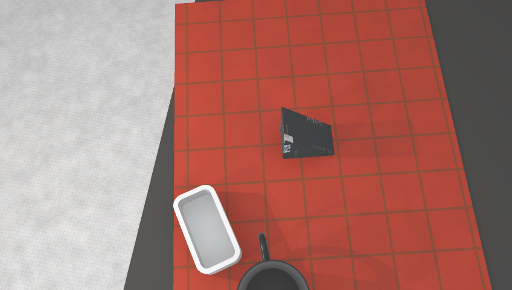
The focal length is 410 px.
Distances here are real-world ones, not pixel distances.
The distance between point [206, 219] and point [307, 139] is 19.0 centimeters.
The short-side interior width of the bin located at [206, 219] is 5.0 centimeters.
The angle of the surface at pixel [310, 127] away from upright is 43°.
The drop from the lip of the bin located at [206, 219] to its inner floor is 3.3 centimeters.
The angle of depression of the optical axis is 71°.
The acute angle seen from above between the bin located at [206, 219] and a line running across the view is 66°.
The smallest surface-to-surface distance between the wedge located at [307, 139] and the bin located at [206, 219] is 11.6 centimeters.
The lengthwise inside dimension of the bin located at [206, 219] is 10.4 centimeters.
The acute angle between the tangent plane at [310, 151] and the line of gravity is 0°.
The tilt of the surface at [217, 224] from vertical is 90°.
